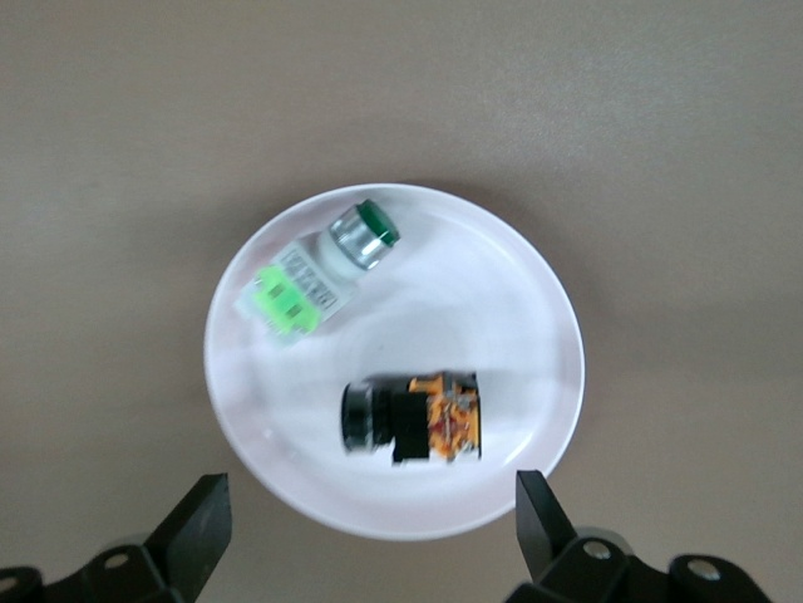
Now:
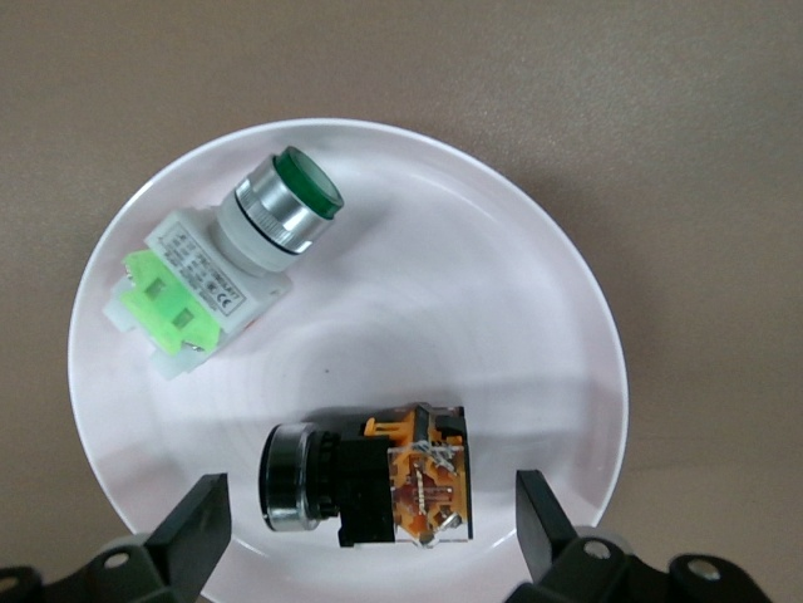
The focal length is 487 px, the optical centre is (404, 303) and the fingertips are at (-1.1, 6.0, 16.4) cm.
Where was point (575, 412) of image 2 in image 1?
[550, 377]
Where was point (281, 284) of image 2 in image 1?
[354, 288]
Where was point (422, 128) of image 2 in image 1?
[451, 184]
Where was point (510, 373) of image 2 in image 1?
[507, 350]
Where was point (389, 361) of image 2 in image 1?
[425, 340]
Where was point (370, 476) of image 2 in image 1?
[415, 415]
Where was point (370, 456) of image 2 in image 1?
[414, 405]
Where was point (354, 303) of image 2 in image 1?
[402, 301]
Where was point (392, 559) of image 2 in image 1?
[427, 473]
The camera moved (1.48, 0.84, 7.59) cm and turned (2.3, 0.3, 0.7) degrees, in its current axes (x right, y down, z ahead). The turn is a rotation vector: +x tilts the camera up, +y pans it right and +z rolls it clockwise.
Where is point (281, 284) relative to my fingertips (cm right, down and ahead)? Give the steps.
Match in image 1: (354, 288)
Lens distortion: small
With the camera's turn undone = (354, 288) rotated by (-2.3, -0.3, -0.7) degrees = (351, 308)
Disparity in x = 351 - 281 = 70 px
Pixels from centre = 351 - 404 = -53 px
Depth = (focal length * move right - pixels from centre * move ahead) / disparity = (487 * 1.48 - (-53) * 7.59) / 70 = (720.76 - (-402.27)) / 70 = 1123.03 / 70 = 16.0 cm
Right of the camera = (x - centre x) * depth / focal length = (281 - 404) * 16.0 / 487 = -4.0 cm
Down from the camera = (y - centre y) * depth / focal length = (284 - 303) * 16.0 / 487 = -0.6 cm
From the fingertips = (right, down, depth) - fingertips = (-4.0, -0.6, 16.0) - (-1.1, 6.0, 16.4) = (-2.9, -6.6, -0.4) cm
Would closing now pinch that exact spot? no
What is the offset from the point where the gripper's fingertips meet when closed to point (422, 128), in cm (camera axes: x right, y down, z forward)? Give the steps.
Match in image 1: (451, 184)
Lens distortion: small
With the camera's turn undone = (451, 184) rotated by (-2.3, -0.3, -0.7) degrees = (447, 204)
Disparity in y = 204 - 128 = 76 px
Pixels from centre = 204 - 303 = -99 px
Depth = (focal length * move down - pixels from centre * move ahead) / disparity = (487 * 0.84 - (-99) * 7.59) / 76 = (409.08 - (-751.41)) / 76 = 1160.49 / 76 = 15.3 cm
Right of the camera = (x - centre x) * depth / focal length = (422 - 404) * 15.3 / 487 = 0.6 cm
Down from the camera = (y - centre y) * depth / focal length = (128 - 303) * 15.3 / 487 = -5.5 cm
From the fingertips = (right, down, depth) - fingertips = (0.6, -5.5, 15.3) - (-1.1, 6.0, 16.4) = (1.7, -11.5, -1.1) cm
Would closing now pinch that exact spot? no
